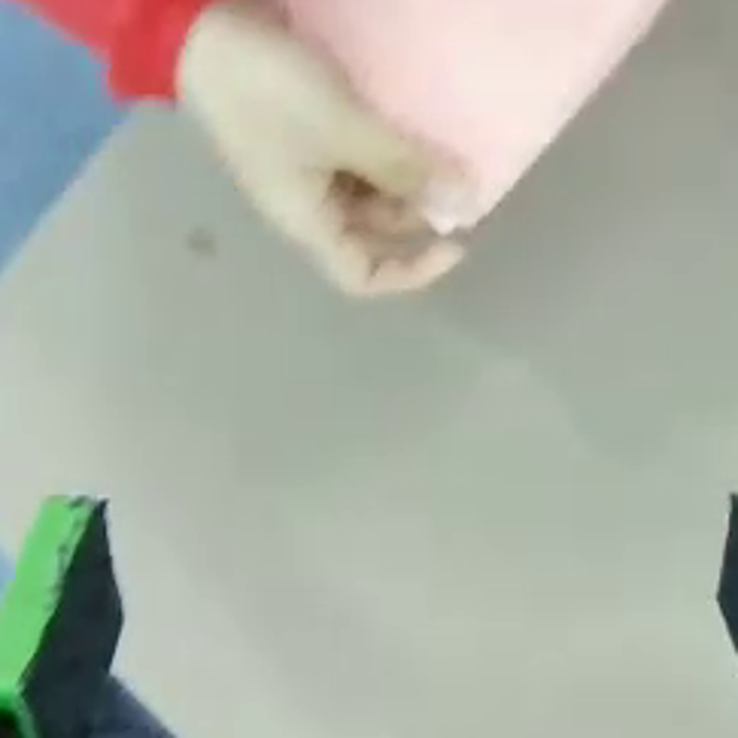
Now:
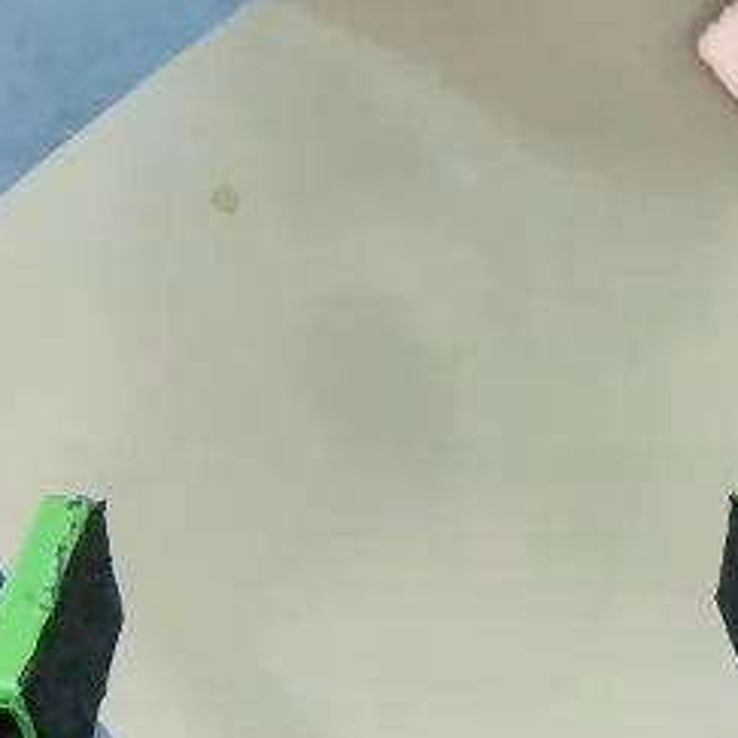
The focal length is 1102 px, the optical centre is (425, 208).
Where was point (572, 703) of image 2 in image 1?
[617, 649]
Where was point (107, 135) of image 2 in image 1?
[77, 198]
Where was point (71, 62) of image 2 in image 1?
[53, 92]
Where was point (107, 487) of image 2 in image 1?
[149, 529]
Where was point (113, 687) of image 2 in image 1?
[195, 712]
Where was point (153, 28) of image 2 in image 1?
hidden
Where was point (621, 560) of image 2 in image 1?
[637, 508]
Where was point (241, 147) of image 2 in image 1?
[203, 185]
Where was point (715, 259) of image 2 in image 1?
[673, 203]
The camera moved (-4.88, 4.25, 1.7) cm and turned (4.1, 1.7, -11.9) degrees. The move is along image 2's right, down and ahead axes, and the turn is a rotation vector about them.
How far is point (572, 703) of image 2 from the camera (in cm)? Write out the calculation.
Match in image 1: (617, 649)
Lens distortion: too large to triangulate
Depth by eye: about 58.8 cm
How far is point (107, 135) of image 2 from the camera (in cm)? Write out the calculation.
Match in image 1: (77, 198)
Lens distortion: too large to triangulate
Depth by eye: about 70.3 cm
